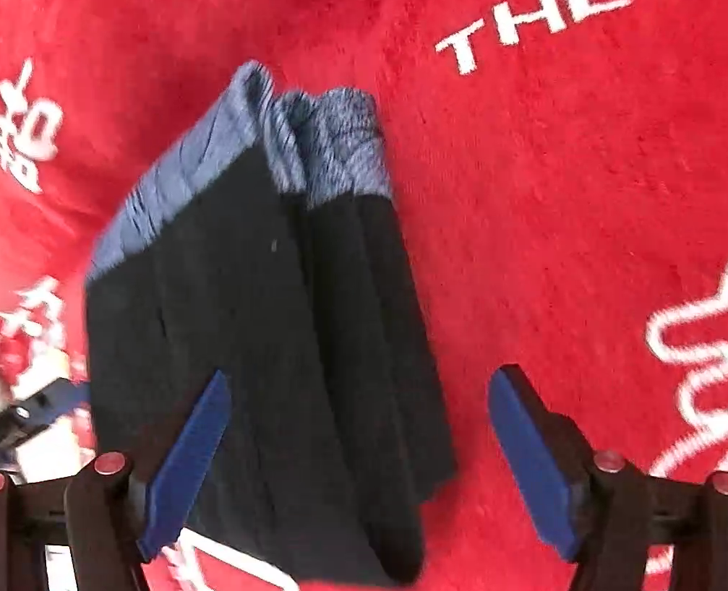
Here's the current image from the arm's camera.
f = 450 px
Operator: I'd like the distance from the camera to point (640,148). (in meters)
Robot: 0.127
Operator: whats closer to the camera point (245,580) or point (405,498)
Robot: point (405,498)
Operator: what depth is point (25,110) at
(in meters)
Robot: 0.224
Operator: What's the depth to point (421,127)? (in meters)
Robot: 0.188
